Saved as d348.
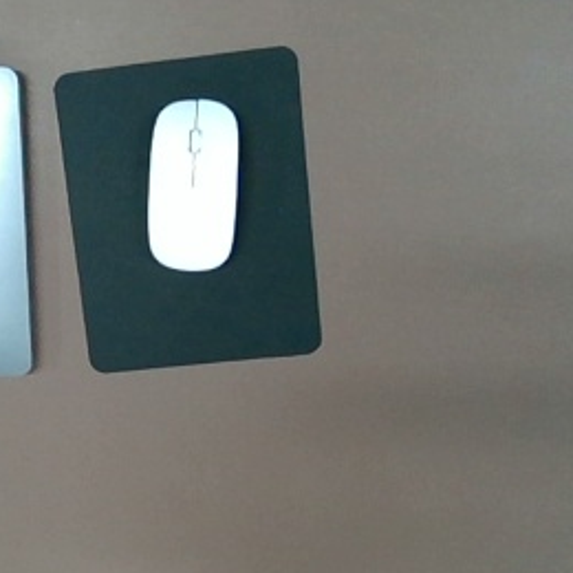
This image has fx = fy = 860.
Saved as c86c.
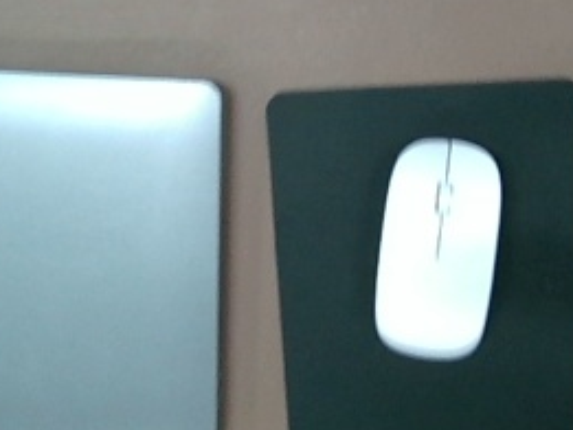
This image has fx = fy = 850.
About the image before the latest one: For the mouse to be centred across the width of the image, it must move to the right.
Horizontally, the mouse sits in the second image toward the right.
